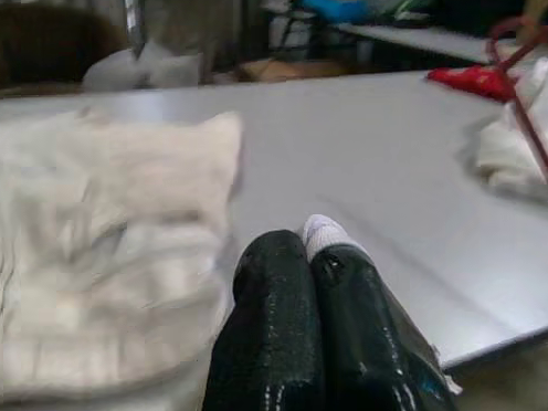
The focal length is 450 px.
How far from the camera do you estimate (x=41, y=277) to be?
0.284m

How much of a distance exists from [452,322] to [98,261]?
24.0 cm

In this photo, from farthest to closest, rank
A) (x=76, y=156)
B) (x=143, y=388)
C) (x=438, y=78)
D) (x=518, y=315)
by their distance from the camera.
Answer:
(x=438, y=78), (x=76, y=156), (x=518, y=315), (x=143, y=388)

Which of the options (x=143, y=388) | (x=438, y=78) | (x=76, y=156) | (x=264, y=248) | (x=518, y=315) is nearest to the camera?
(x=264, y=248)

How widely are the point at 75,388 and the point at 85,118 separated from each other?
45.0cm

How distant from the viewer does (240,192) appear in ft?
1.497

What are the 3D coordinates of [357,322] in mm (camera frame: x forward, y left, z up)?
(64, -12, -17)

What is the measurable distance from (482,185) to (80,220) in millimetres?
408

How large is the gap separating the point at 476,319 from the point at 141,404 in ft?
0.744

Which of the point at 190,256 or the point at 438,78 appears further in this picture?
the point at 438,78

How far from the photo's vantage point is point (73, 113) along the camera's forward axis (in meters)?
0.642

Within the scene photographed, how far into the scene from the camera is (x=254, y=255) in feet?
0.277

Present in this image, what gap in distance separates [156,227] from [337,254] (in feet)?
0.781

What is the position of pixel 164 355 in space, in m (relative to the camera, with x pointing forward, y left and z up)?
(0.245, 0.060, -0.082)

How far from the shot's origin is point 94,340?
0.795 ft

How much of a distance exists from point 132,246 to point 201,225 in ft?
0.181

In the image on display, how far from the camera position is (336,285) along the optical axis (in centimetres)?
7.2

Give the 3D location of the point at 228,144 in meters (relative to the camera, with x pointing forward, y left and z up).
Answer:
(0.527, 0.053, 0.070)

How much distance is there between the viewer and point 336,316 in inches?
2.59

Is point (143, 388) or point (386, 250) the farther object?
point (386, 250)

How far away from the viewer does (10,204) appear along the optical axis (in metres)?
0.362

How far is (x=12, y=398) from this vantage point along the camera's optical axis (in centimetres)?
21.4

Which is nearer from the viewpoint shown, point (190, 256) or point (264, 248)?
point (264, 248)
